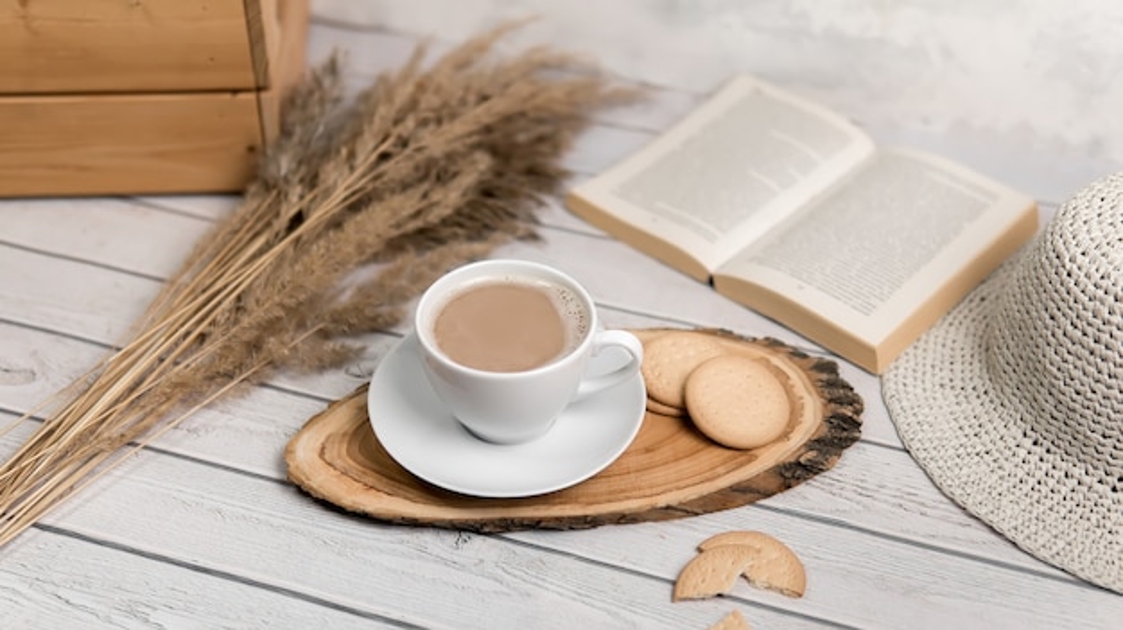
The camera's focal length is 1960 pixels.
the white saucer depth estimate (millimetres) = 1015
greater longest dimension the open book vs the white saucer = open book
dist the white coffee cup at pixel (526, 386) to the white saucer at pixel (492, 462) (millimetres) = 65
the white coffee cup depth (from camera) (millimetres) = 967
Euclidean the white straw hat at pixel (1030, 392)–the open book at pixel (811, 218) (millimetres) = 204
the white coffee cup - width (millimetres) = 91
